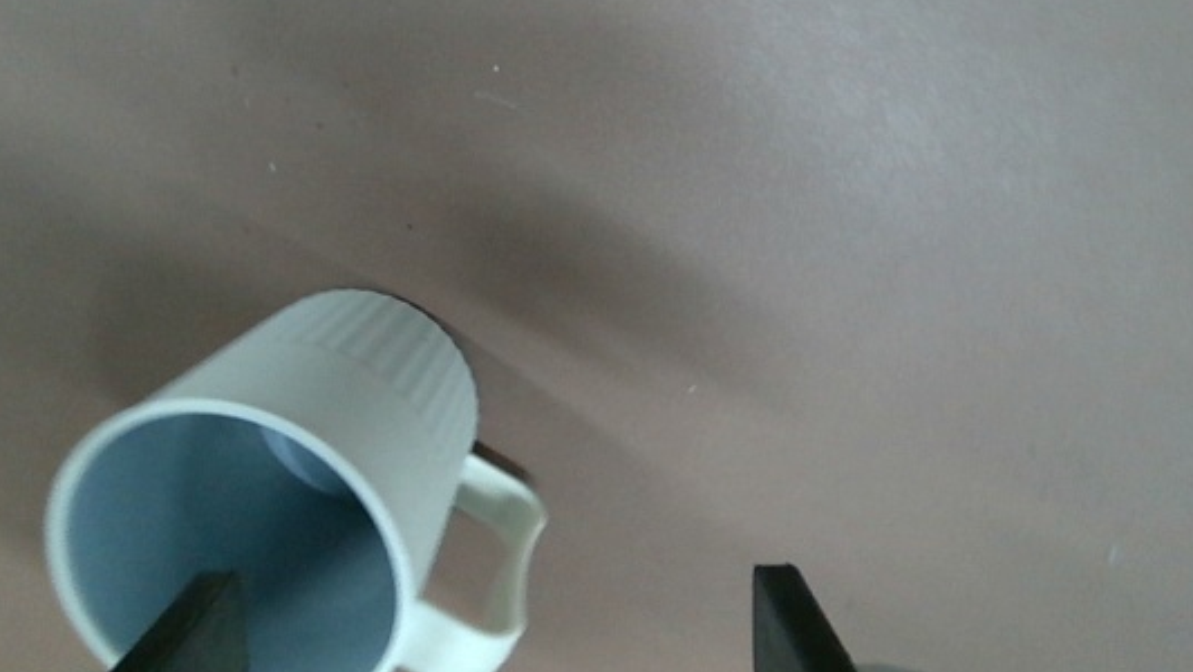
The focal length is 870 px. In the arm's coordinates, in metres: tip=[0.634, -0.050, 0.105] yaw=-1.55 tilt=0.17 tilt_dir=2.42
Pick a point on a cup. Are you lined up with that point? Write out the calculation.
Cup: at (301, 493)
Going straight down, the gripper lands at: (560, 374)
Gap right in the picture ~ -0.083 m
Gap up in the picture ~ -0.039 m
Picture right, in the arm's axes = (cos(yaw), sin(yaw)) = (cos(-1.55), sin(-1.55)) = (0.021, -1.000)
Picture up, in the arm's axes = (-sin(yaw), cos(yaw)) = (1.000, 0.021)
Move = gap right * picture right + gap up * picture up = -0.083 * (0.021, -1.000) + (-0.039) * (1.000, 0.021) = (-0.041, 0.082) m
Target = tip + move = (0.634, -0.050) + (-0.041, 0.082) = (0.593, 0.032) m
Length of the move = sqrt((-0.041)**2 + 0.082**2) = 0.092 m
Lined up (within 0.02 m)? 0.092 >= 0.02, so no
